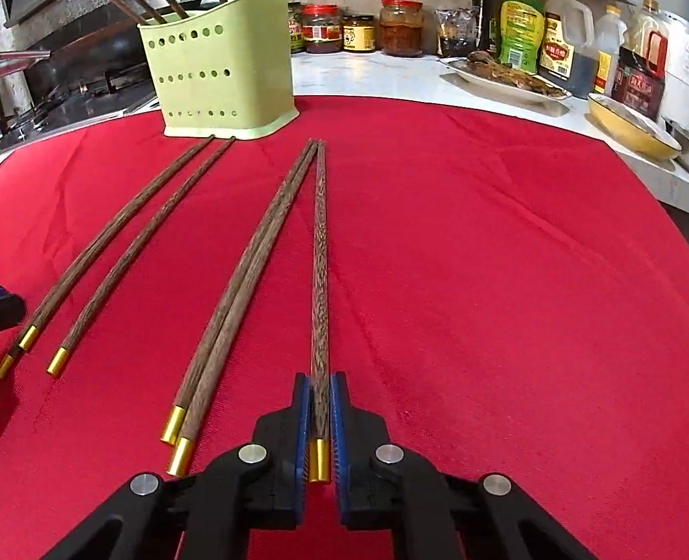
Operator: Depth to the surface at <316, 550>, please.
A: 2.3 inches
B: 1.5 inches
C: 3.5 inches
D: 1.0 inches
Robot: C
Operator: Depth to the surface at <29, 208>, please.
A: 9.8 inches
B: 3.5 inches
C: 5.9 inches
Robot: A
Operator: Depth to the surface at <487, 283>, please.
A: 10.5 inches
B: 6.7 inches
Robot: B
